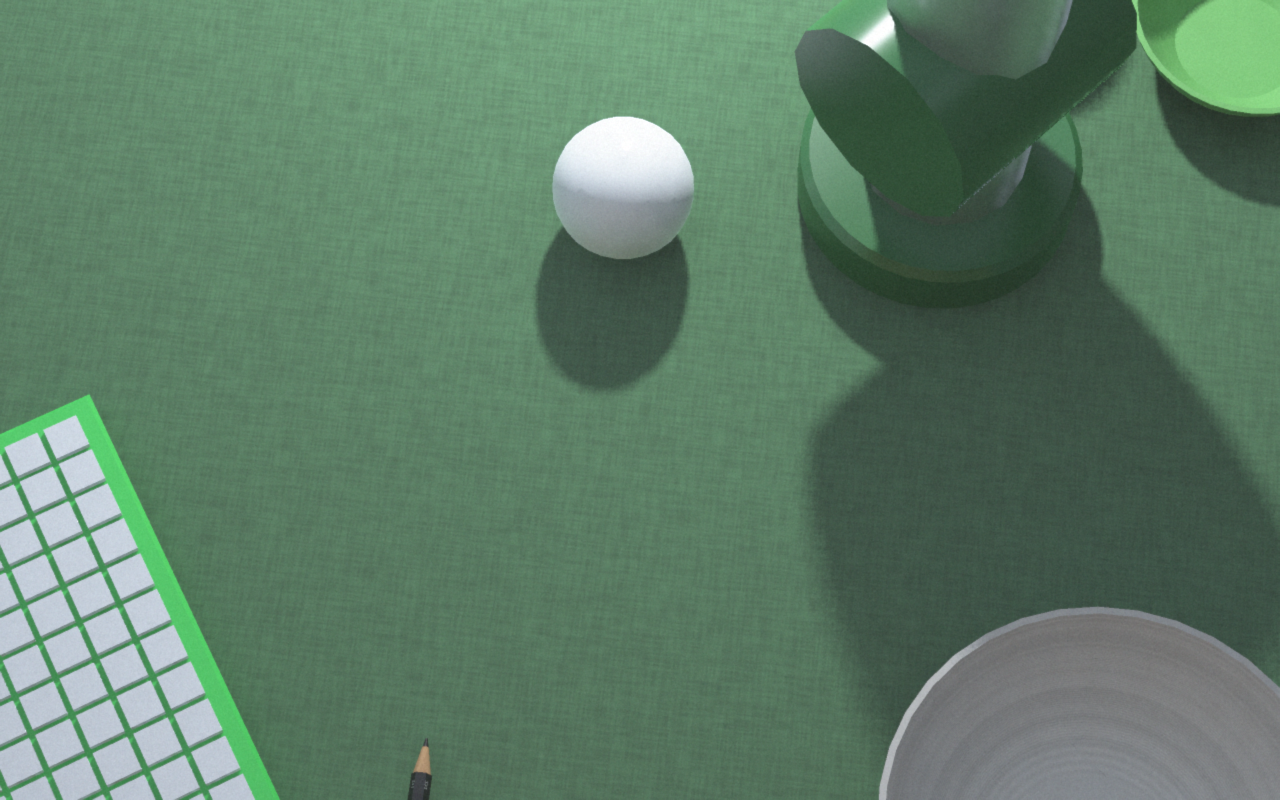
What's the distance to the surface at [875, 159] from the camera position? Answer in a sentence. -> Seen from the camera, the surface at [875, 159] lies at a depth of 112.3cm.
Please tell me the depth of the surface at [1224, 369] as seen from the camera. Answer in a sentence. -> The surface at [1224, 369] has a depth from the camera of 118.8cm.
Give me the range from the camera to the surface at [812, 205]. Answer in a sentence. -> From where the picture was taken, the surface at [812, 205] is about 119.0cm away.
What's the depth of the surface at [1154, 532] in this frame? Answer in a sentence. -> Seen from the camera, the surface at [1154, 532] lies at a depth of 115.5cm.
